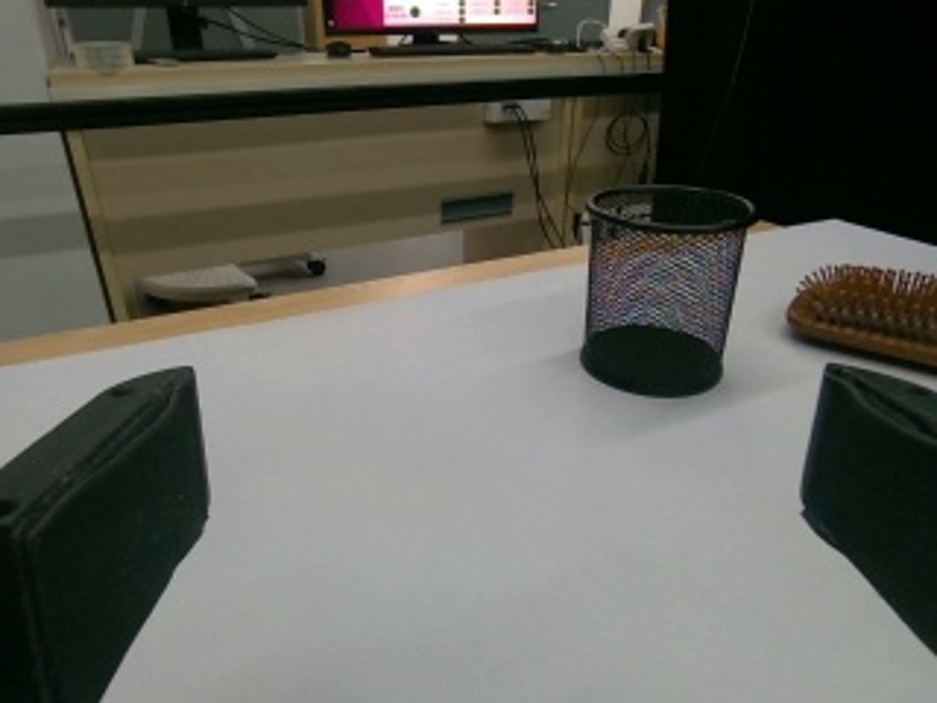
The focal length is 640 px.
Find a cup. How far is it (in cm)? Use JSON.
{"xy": [666, 285], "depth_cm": 32.7}
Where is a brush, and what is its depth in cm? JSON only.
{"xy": [915, 311], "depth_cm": 38.4}
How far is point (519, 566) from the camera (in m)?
0.244
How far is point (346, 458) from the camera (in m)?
0.307
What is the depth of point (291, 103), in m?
1.072
